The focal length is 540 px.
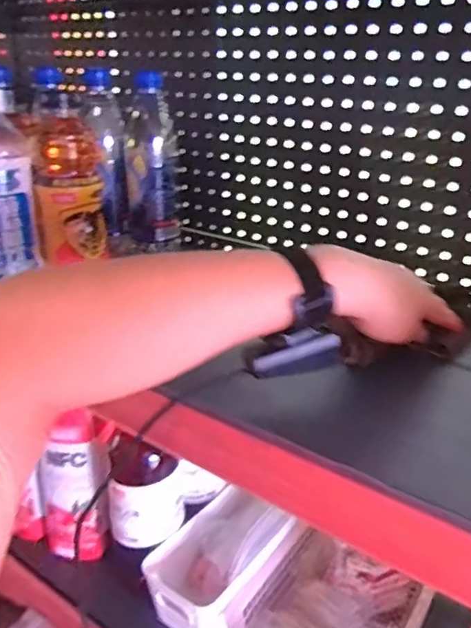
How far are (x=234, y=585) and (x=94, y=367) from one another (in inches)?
16.46

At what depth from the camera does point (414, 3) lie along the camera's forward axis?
0.471m

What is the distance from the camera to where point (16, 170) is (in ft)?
1.859

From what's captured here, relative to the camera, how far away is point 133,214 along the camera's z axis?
0.691m

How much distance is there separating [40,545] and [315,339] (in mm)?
582

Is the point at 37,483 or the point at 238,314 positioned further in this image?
the point at 37,483

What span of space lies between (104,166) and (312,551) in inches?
21.59

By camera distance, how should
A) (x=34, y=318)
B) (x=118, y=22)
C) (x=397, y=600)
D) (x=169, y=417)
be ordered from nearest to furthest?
(x=34, y=318)
(x=169, y=417)
(x=397, y=600)
(x=118, y=22)

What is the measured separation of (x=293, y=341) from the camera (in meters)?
0.402

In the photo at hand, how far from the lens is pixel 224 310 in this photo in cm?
33.1

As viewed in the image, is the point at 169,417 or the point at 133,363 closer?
the point at 133,363

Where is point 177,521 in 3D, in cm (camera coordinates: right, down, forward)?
(-6.3, 23.5, 67.8)

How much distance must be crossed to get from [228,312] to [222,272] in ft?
0.082

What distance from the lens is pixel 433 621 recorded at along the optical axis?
0.674 metres

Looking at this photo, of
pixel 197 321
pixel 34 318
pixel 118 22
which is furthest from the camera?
pixel 118 22

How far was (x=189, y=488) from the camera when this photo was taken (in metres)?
0.691

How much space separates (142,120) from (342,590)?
1.928 ft

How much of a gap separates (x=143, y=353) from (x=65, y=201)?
13.12 inches

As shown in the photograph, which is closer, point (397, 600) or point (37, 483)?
point (397, 600)

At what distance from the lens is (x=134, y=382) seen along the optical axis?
1.043ft

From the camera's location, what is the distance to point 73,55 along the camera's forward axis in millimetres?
796

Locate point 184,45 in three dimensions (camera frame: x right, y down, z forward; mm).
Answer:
(-63, -341, 657)

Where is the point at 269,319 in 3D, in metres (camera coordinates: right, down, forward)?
(0.024, 0.002, 0.355)
